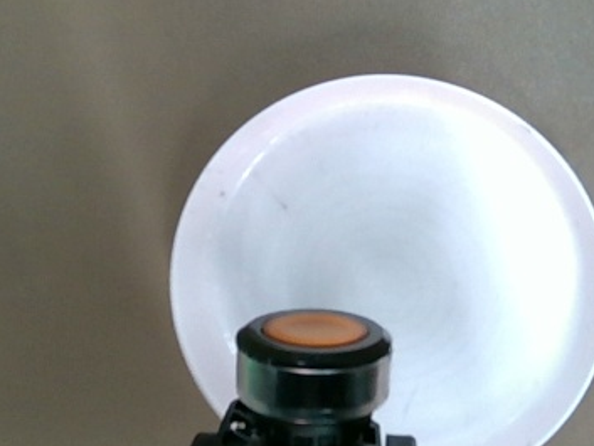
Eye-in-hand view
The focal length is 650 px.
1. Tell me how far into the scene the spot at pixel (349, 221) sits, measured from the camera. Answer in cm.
It's about 27.9 cm away.
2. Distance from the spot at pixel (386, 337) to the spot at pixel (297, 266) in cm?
13.9 cm
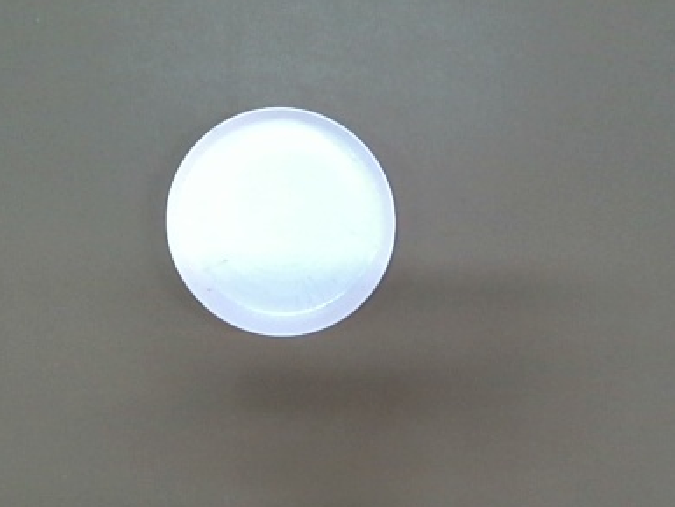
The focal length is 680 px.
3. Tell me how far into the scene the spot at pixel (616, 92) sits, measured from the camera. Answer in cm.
It's about 55.2 cm away.
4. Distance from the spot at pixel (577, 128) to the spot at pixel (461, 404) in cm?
25.1 cm
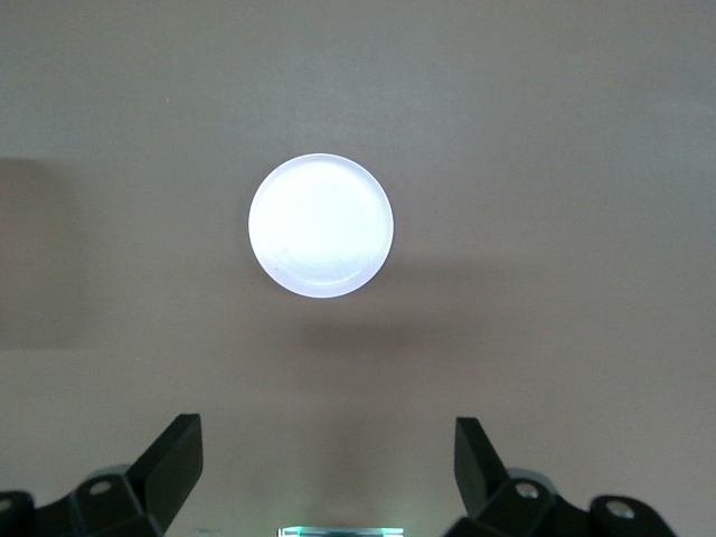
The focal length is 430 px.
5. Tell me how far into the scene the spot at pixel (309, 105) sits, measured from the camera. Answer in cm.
It's about 54.0 cm away.
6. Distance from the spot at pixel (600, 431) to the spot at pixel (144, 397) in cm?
66.3 cm
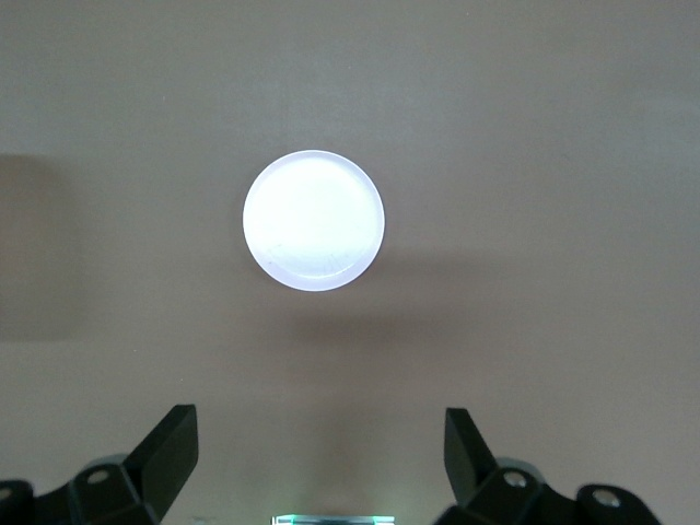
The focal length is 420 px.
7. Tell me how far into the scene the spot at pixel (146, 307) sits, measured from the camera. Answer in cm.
It's about 59.1 cm away.
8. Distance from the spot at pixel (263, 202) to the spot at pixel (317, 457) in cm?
38.9 cm
